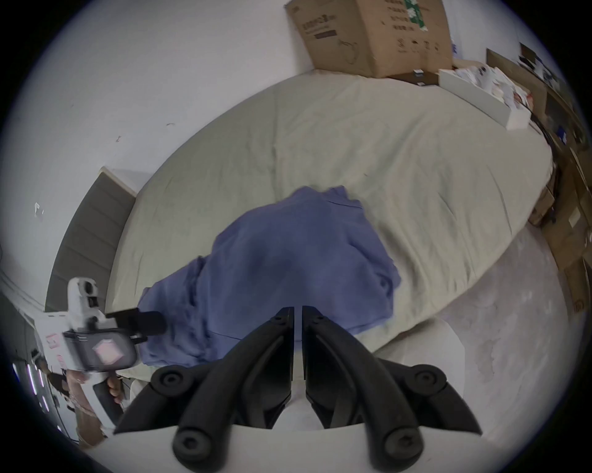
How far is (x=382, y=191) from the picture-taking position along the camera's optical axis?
201 mm

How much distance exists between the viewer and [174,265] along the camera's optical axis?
0.298 meters

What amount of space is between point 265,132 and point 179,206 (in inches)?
11.85

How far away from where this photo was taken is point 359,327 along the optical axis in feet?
0.448

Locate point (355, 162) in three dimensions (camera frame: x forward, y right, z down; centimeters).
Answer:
(24.0, 9.1, -11.3)

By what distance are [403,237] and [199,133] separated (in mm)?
1060

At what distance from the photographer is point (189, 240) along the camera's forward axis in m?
0.310

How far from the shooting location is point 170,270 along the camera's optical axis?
29.7cm

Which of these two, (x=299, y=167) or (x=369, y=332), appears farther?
(x=299, y=167)

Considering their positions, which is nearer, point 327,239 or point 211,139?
point 327,239

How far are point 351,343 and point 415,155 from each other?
272 millimetres

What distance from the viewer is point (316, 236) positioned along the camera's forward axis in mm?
160

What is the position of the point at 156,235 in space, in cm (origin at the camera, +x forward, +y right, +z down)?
(39.6, -39.5, -0.4)

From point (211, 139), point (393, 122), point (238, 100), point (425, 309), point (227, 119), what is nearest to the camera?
point (425, 309)

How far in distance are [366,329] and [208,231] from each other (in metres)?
0.291

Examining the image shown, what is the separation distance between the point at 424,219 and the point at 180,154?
103.5cm

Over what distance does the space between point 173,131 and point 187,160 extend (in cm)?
50.0

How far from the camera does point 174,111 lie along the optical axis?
0.685 metres

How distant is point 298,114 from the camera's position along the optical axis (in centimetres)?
39.0

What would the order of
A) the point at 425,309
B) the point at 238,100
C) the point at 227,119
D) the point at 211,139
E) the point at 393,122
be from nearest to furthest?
1. the point at 425,309
2. the point at 393,122
3. the point at 211,139
4. the point at 227,119
5. the point at 238,100

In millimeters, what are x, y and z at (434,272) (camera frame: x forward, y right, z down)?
(138, 139, 36)

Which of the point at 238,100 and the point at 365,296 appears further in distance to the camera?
the point at 238,100

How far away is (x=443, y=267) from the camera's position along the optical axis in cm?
13.6
